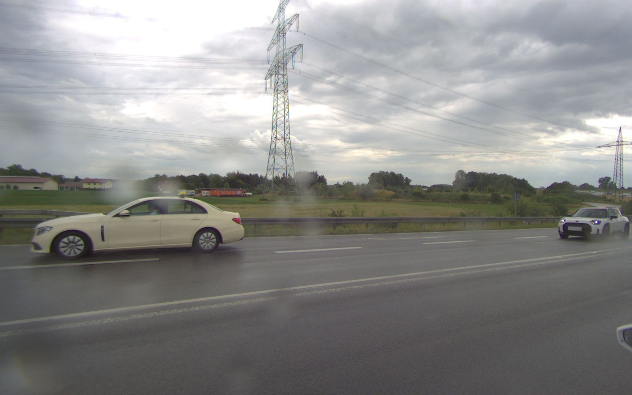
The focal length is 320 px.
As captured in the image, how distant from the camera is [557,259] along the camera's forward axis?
860 centimetres

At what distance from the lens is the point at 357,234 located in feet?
44.2

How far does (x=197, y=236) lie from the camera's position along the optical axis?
8585mm

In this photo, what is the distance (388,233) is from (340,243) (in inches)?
172

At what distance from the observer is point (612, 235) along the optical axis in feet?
50.3

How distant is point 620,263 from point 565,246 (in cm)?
317

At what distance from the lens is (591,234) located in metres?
15.5

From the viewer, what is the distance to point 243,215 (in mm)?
9233

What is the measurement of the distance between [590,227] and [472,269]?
12879mm

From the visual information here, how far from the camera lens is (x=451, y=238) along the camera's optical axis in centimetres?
1299

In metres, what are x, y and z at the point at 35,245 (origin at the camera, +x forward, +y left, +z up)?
(8.58, 7.49, -1.15)

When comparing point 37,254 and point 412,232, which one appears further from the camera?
point 412,232

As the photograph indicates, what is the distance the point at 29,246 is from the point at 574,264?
45.1 feet

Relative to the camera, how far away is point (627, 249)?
35.7 ft

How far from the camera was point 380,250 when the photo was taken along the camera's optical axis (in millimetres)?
9249

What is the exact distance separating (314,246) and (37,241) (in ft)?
27.2

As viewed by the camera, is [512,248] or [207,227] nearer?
[207,227]

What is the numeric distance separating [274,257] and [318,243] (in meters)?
1.54

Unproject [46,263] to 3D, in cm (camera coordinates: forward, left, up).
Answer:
(668, 562, -126)

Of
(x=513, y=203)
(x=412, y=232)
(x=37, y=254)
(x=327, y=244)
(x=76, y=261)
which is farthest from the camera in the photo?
(x=513, y=203)

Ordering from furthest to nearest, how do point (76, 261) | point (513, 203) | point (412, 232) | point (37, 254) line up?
point (513, 203) → point (412, 232) → point (37, 254) → point (76, 261)

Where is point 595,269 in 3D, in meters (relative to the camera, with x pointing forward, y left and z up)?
(7.40, -6.33, -1.52)

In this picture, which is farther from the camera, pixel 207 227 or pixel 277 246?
pixel 277 246
